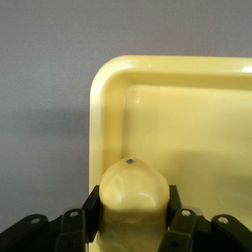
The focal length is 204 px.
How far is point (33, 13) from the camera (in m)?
0.23
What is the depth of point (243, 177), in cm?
20.3
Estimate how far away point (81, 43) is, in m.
0.22
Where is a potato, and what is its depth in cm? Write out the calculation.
Location: (133, 197)
Edge pixels: (100, 204), (167, 206)
Span in the image = √((167 − 100)² + (206 − 204)²) = 67 px
Real span ≈ 4.4 cm
Depth = focal length × real span / span in the image = 204 × 4.4 / 67 = 13.4 cm
